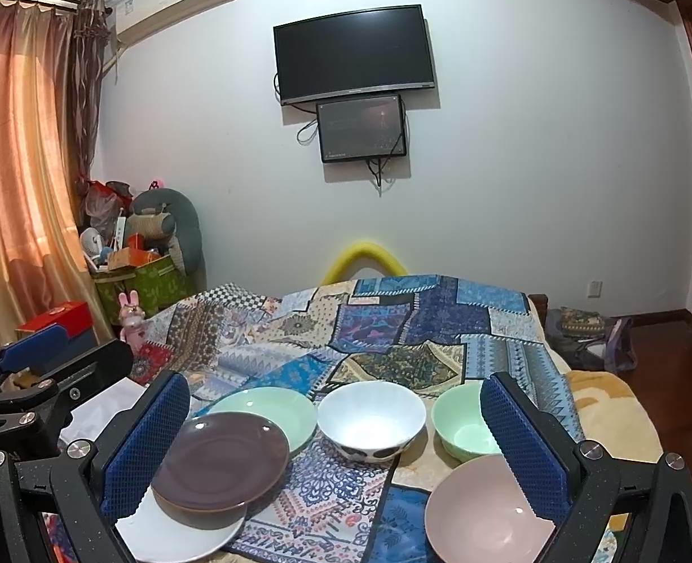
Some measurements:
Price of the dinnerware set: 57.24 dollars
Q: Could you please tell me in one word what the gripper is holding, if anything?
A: Nothing
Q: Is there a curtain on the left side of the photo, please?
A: Yes, there is a curtain on the left.
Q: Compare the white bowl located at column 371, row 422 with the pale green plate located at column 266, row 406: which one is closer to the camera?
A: the white bowl
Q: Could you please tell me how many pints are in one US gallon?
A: Eight pints
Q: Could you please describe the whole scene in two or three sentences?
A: Several plates and bowls in different colours are set out on a patchwork-patterned cloth, with black and blue gripper parts at the sides of the view. Behind them is a pale wall with two dark screens mounted one above the other. Curtains hang on the left, near a pile of assorted belongings.
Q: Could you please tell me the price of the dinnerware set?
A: 57.24 dollars
